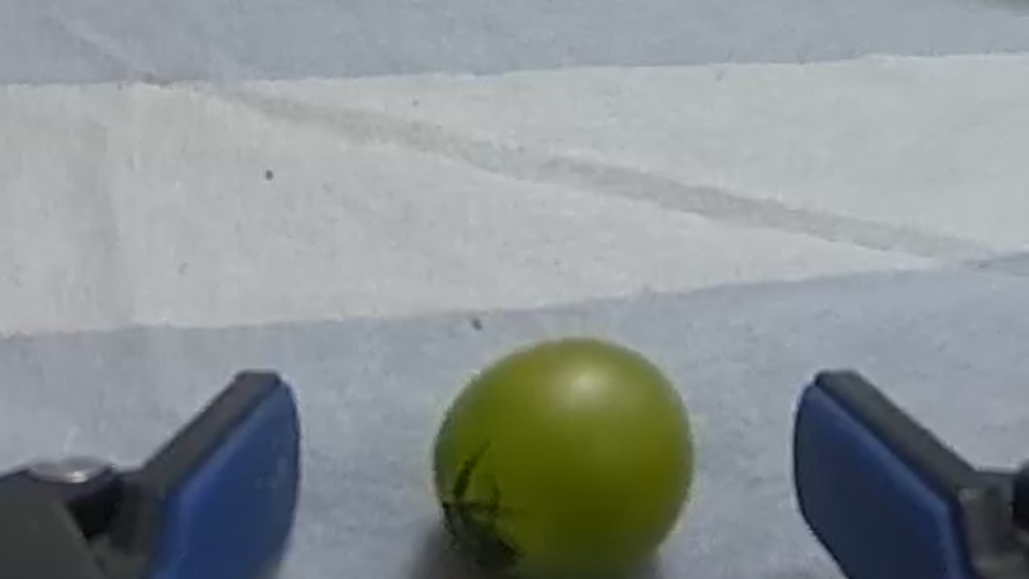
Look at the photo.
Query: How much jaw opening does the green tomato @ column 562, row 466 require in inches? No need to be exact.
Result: 1 inch
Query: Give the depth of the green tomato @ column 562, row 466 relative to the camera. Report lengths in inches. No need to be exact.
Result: 6 inches
